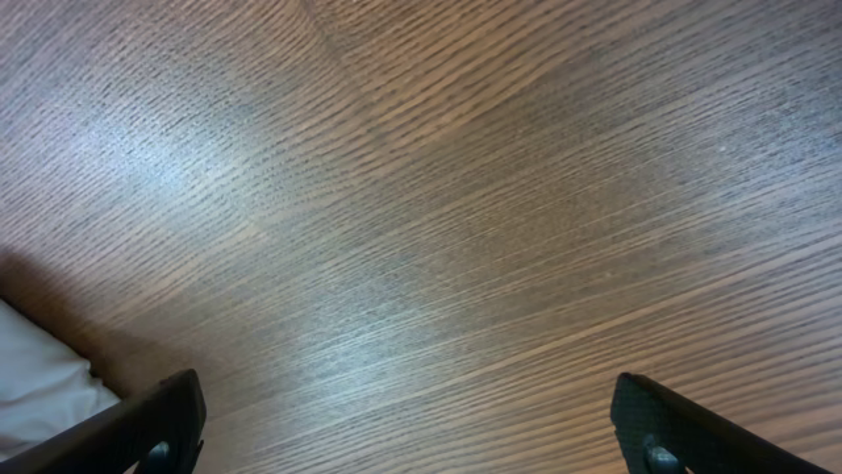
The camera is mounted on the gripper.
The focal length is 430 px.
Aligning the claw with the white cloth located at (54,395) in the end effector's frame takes 0.228 metres to the left and 0.130 metres down.
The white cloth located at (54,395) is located 0.291 metres from the end effector's fingertips.
